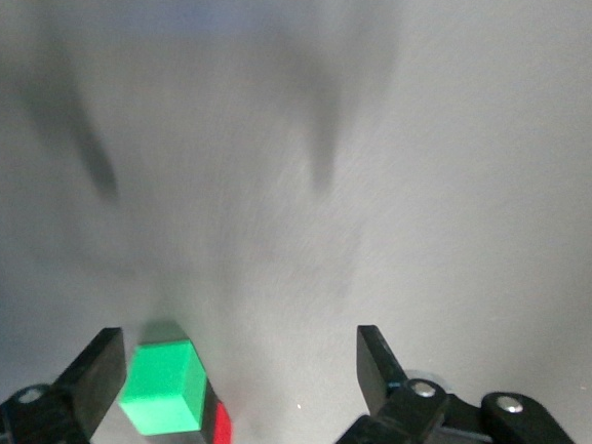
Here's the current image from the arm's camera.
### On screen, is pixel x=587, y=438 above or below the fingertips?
Below

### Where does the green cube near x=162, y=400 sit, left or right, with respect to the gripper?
Left

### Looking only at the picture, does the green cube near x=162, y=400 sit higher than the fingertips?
No

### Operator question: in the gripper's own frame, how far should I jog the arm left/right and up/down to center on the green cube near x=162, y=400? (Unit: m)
0.045m left; 0.048m down

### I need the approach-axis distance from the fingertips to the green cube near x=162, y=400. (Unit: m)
0.043m

